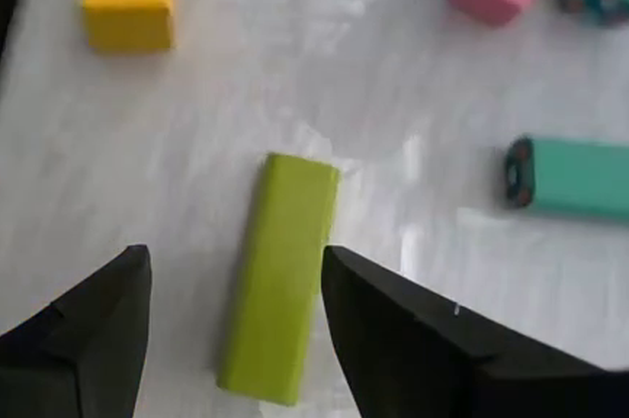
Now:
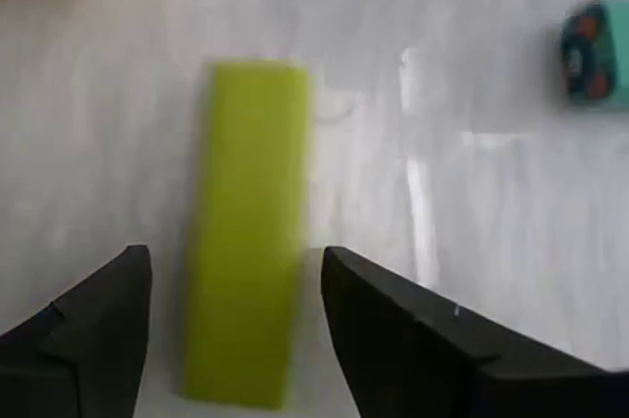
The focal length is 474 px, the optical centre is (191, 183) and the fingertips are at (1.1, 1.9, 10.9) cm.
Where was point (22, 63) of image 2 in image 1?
[118, 113]
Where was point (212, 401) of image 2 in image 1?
[246, 395]
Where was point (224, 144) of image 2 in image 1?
[271, 207]
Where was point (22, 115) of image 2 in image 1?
[112, 152]
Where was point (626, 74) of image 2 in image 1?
[540, 191]
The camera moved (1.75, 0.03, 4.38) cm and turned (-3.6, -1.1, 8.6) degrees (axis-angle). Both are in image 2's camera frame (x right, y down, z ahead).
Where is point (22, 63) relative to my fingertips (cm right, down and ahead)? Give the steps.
In image 1: (118, 113)
Lens distortion: small
Corrected for the turn = (118, 113) rotated by (3.6, 1.1, -8.6) degrees = (115, 94)
Parallax in x = 115 - 22 = 93 px
Pixels from centre = 115 - 191 = -76 px
Depth = (focal length * move right - pixels from centre * move ahead) / parallax = (474 * 1.75 - (-76) * 4.38) / 93 = (829.5 - (-332.88)) / 93 = 1162.38 / 93 = 12.5 cm
Right of the camera = (x - centre x) * depth / focal length = (22 - 191) * 12.5 / 474 = -4.5 cm
Down from the camera = (y - centre y) * depth / focal length = (63 - 183) * 12.5 / 474 = -3.2 cm
Offset = (right, down, depth) - fingertips = (-4.5, -3.2, 12.5) - (1.1, 1.9, 10.9) = (-5.6, -5.1, 1.6) cm
Would the fingertips close on that exact spot? no
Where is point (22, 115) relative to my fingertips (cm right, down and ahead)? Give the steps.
In image 1: (112, 152)
Lens distortion: small
Corrected for the turn = (112, 152) rotated by (3.6, 1.1, -8.6) degrees = (115, 134)
Parallax in x = 115 - 22 = 93 px
Pixels from centre = 115 - 191 = -76 px
Depth = (focal length * move right - pixels from centre * move ahead) / parallax = (474 * 1.75 - (-76) * 4.38) / 93 = (829.5 - (-332.88)) / 93 = 1162.38 / 93 = 12.5 cm
Right of the camera = (x - centre x) * depth / focal length = (22 - 191) * 12.5 / 474 = -4.5 cm
Down from the camera = (y - centre y) * depth / focal length = (115 - 183) * 12.5 / 474 = -1.8 cm
Offset = (right, down, depth) - fingertips = (-4.5, -1.8, 12.5) - (1.1, 1.9, 10.9) = (-5.6, -3.7, 1.6) cm
Would the fingertips close on that exact spot? no
